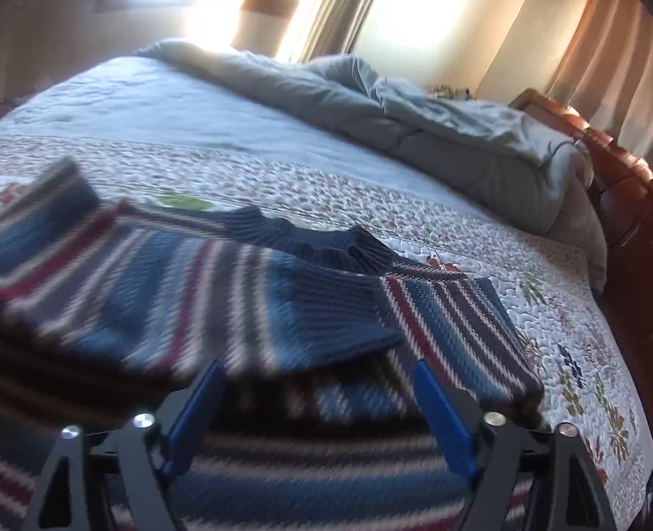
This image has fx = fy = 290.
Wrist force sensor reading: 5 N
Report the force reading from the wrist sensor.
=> 5 N
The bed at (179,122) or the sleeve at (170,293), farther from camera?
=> the bed
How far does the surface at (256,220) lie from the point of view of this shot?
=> 11.7 inches
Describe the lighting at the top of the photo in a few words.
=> Bright, overexposed glare
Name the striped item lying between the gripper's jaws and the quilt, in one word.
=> Sweater
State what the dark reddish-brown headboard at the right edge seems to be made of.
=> Leather or imitation leather
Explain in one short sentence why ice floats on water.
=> Ice floats because it is less dense than liquid water.
